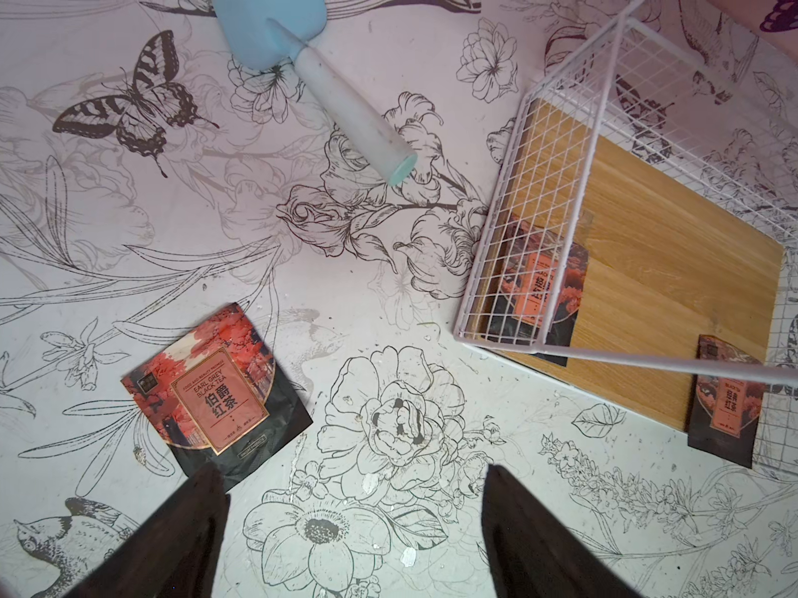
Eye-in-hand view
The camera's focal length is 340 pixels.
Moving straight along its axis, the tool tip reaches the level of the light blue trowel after 21.5 centimeters.
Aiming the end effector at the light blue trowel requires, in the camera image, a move up.
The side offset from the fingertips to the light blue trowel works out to 5.8 centimeters left.
